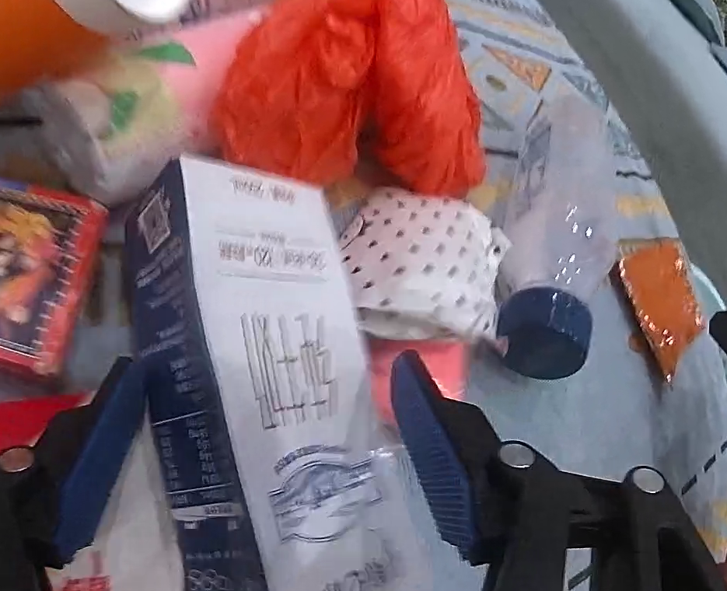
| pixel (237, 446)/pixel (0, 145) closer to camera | Pixel (237, 446). |
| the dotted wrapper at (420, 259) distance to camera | 6.3 in. |
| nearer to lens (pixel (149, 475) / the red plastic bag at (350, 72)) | Pixel (149, 475). |
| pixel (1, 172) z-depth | 5.4 in. |
